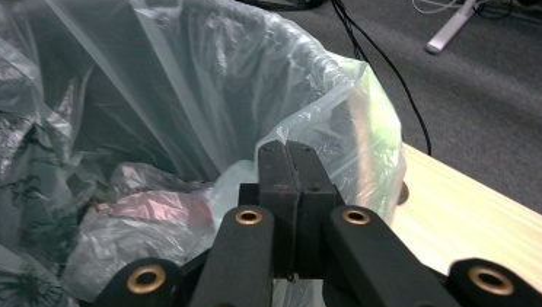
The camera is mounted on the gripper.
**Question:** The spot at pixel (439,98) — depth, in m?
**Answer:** 1.398 m

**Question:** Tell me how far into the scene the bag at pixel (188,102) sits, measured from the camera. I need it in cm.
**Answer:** 25.8 cm

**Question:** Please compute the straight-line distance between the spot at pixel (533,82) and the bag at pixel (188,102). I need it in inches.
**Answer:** 69.3 in

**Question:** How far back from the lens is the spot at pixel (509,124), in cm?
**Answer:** 132.9 cm

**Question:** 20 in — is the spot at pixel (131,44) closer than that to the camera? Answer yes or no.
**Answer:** yes

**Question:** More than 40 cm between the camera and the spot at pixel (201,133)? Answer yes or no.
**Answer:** no

